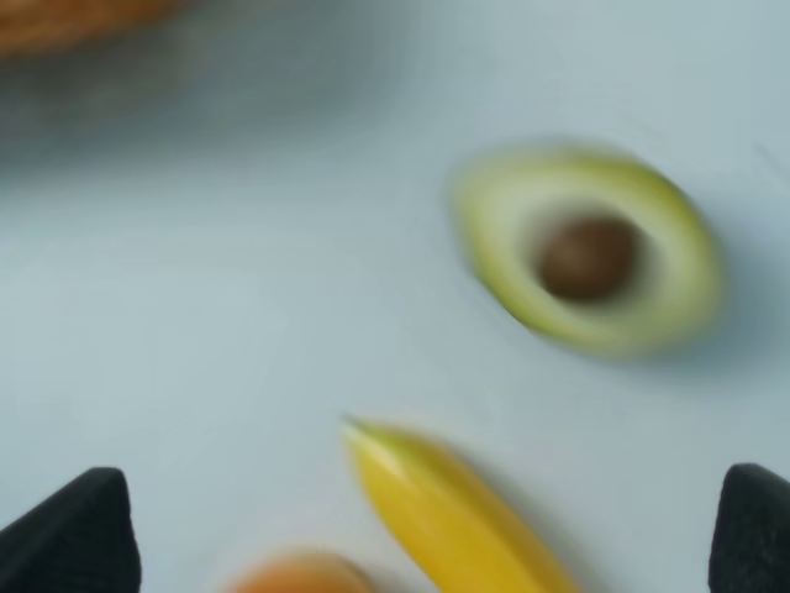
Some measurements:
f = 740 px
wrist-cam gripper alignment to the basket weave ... left by 12.9 centimeters and up by 6.3 centimeters
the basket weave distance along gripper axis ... 18.1 centimeters
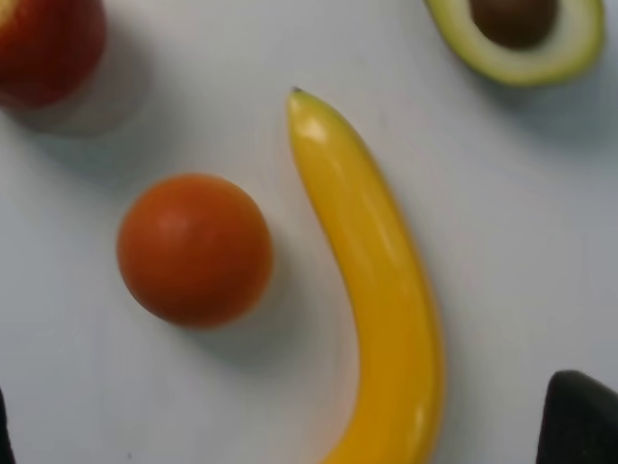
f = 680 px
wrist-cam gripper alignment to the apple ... left by 9.8 centimeters and up by 4.5 centimeters
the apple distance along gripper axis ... 16.6 centimeters
